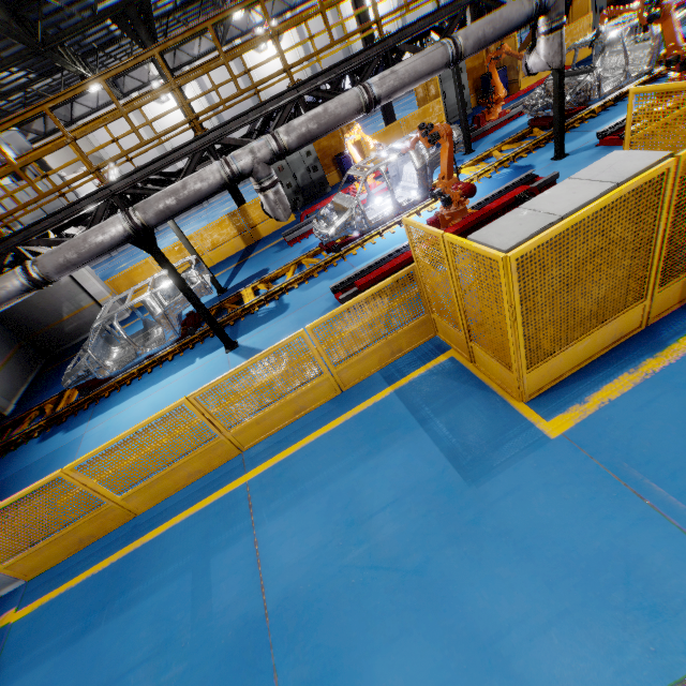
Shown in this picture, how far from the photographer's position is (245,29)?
23.7 metres

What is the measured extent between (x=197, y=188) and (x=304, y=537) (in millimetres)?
6089

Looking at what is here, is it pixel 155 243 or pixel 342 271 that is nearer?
pixel 155 243

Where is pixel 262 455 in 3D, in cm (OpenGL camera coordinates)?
(-134, -185, -568)

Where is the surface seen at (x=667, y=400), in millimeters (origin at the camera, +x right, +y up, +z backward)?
(3689, -652, -3902)

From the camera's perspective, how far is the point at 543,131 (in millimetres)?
11336

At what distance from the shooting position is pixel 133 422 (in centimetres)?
795

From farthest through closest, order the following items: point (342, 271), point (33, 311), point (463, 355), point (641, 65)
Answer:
1. point (33, 311)
2. point (641, 65)
3. point (342, 271)
4. point (463, 355)

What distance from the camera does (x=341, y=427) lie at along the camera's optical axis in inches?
215

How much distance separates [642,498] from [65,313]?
57.2 ft

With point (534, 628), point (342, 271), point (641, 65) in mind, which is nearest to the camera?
point (534, 628)

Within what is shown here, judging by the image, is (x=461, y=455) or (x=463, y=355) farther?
(x=463, y=355)

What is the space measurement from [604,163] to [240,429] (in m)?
6.06

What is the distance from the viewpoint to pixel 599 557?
10.3 feet

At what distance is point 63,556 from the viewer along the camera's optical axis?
566 centimetres

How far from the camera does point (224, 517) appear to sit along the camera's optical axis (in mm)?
5066

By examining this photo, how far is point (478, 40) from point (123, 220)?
7646 millimetres

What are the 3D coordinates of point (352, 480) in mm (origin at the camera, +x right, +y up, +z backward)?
(125, -1885, -4695)

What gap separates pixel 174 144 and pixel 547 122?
82.4ft

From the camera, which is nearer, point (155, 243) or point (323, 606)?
point (323, 606)

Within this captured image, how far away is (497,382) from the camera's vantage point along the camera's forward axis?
488cm

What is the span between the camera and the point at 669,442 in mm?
3600

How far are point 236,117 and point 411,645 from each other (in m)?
8.23
